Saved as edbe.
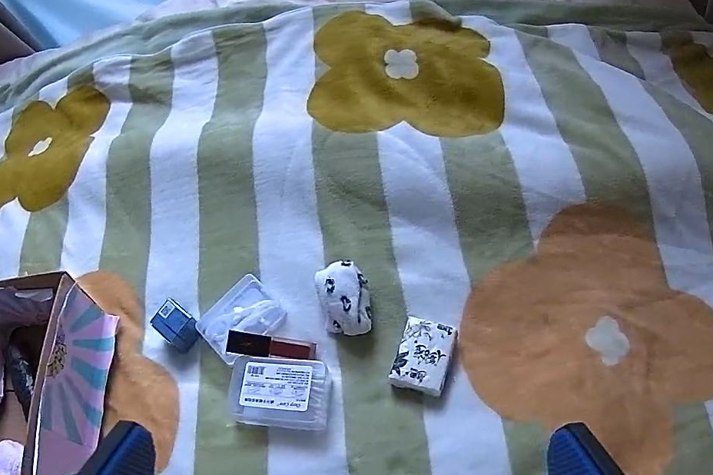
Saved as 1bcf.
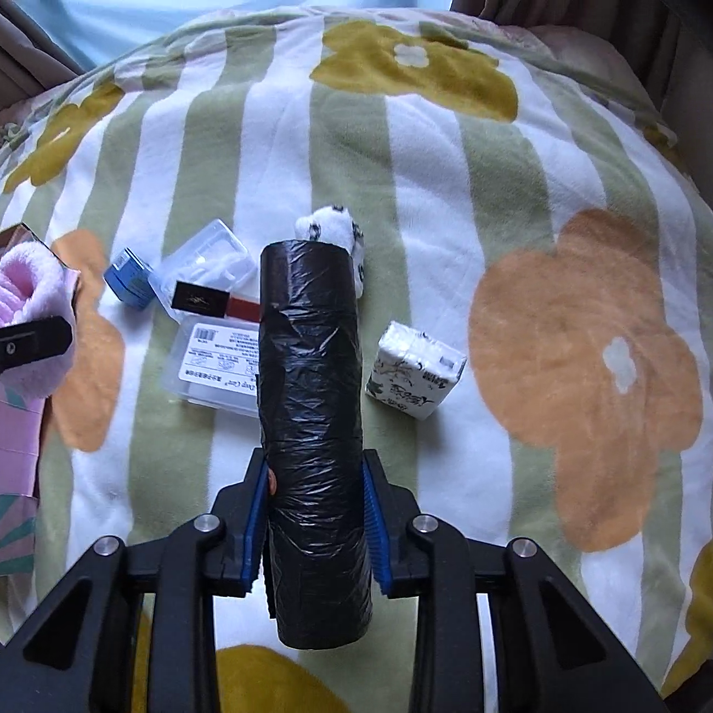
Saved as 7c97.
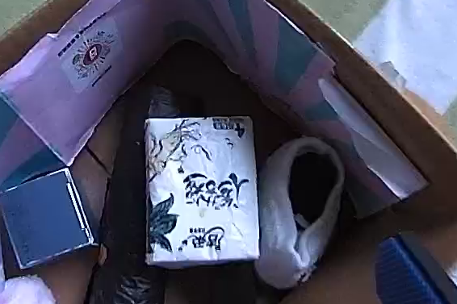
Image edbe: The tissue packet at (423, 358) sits 408 millimeters from the camera.
